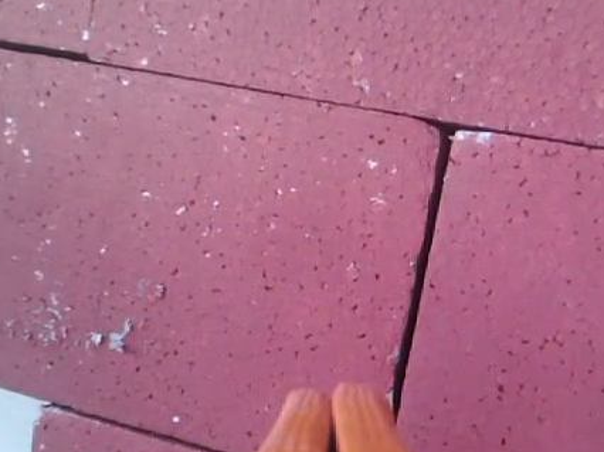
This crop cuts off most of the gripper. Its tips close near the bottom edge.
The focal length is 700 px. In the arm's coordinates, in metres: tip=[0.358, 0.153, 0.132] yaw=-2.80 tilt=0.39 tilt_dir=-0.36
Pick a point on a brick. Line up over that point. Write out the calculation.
Brick: pixel (600, 376)
Spot straight below the gripper: (427, 323)
Offset right in the picture ≈ 0.051 m
Offset up in the picture ≈ -0.012 m
Picture right, in the arm's axes = (cos(yaw), sin(yaw)) = (cos(-2.80), sin(-2.80)) = (-0.942, -0.335)
Picture up, in the arm's axes = (-sin(yaw), cos(yaw)) = (0.335, -0.942)
Move = offset right × picture right + offset up × picture up = 0.051 × (-0.942, -0.335) + (-0.012) × (0.335, -0.942) = (-0.052, -0.006) m
Target = tip + move = (0.358, 0.153) + (-0.052, -0.006) = (0.306, 0.147) m
Length of the move = √((-0.052)² + (-0.006)²) = 0.052 m
Lined up already (within 0.02 m)? 0.052 ≥ 0.02, so no
